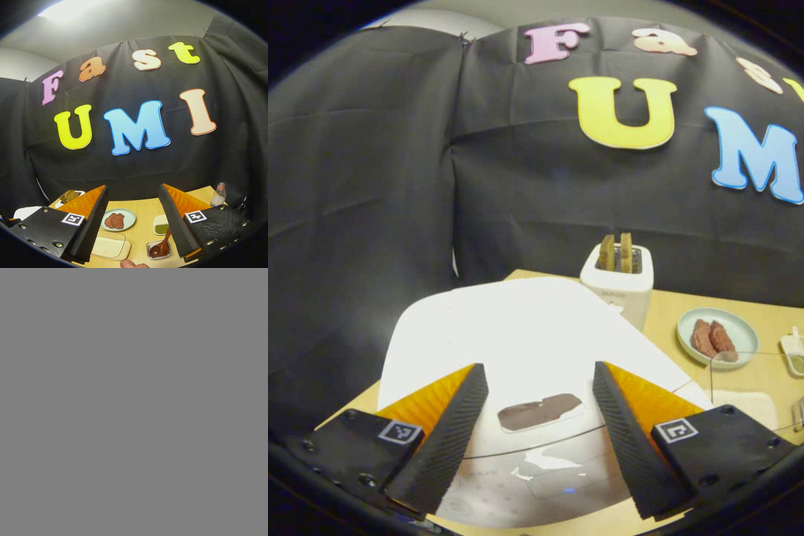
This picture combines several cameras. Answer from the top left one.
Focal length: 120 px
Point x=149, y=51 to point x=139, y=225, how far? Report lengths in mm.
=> Somewhere around 1214 mm.
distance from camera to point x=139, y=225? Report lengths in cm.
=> The depth is 39.5 cm.
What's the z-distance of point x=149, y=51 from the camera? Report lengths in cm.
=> 67.8 cm, roughly.
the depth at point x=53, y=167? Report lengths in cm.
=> Roughly 73.7 cm.
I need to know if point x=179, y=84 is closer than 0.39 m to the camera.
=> no
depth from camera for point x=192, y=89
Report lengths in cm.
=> 60.7 cm from the camera.
